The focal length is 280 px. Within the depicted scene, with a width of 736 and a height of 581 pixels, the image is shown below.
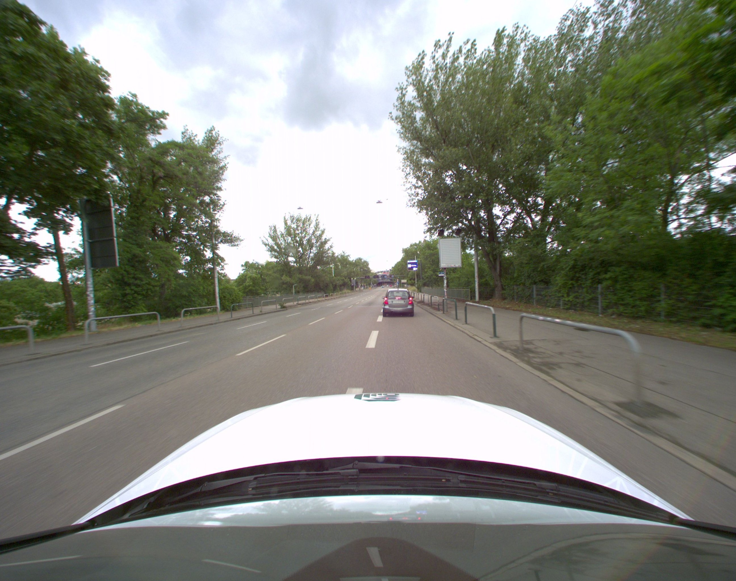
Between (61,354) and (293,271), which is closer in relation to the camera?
(61,354)

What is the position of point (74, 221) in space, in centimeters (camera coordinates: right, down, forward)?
(-1202, -266, 1107)

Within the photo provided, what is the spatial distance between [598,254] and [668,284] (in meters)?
2.71

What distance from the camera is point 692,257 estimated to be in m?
7.48

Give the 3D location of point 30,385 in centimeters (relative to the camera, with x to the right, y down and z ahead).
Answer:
(-628, 176, 504)

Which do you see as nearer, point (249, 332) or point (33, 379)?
point (33, 379)

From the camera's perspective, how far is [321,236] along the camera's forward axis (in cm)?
5493

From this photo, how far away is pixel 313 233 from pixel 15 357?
50.7 metres

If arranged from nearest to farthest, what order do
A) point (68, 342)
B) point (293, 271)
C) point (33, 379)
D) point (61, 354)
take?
point (33, 379)
point (61, 354)
point (68, 342)
point (293, 271)

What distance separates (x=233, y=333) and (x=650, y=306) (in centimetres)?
1456

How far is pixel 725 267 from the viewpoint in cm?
663

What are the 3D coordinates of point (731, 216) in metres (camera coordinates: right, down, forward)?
(8.65, -1.71, 6.64)

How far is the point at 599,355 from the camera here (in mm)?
5469

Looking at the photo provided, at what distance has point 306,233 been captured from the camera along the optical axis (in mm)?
56175

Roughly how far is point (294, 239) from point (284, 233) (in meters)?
5.91

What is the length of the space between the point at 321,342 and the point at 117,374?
4.37m

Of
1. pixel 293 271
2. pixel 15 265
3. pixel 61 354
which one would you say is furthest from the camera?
pixel 293 271

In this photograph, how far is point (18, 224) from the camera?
9486mm

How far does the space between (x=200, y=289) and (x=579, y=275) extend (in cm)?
2441

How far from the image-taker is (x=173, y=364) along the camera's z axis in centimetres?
601

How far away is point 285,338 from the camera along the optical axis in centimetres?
874

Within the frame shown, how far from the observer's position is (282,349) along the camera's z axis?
731 centimetres
